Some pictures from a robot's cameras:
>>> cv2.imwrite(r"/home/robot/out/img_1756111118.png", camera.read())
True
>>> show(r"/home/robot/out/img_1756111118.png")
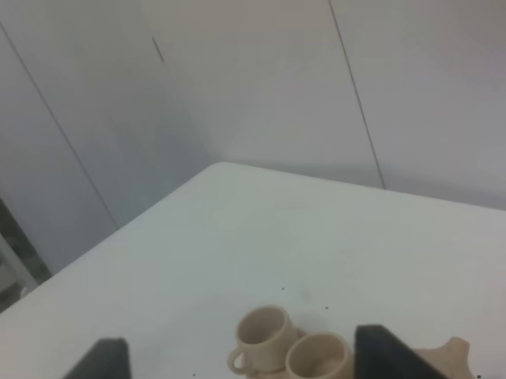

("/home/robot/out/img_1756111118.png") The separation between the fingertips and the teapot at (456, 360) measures 37.9 cm.
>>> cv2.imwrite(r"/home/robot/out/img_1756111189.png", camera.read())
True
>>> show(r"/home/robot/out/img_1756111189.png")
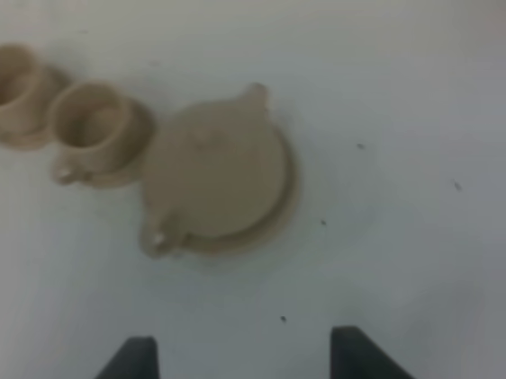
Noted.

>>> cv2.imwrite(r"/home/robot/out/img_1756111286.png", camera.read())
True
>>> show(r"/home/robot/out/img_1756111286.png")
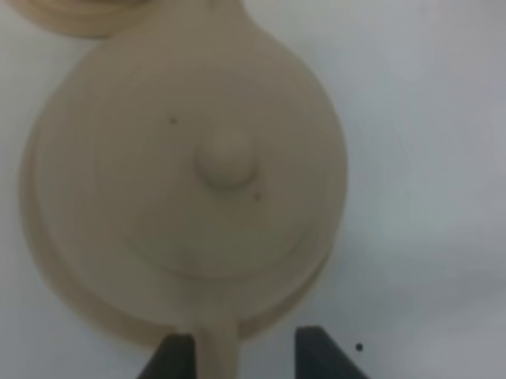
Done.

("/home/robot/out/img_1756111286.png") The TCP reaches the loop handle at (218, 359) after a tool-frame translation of 0.1 cm to the left, 5.2 cm down and 6.6 cm forward.
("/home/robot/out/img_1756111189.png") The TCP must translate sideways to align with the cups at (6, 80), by 15.0 cm to the left.
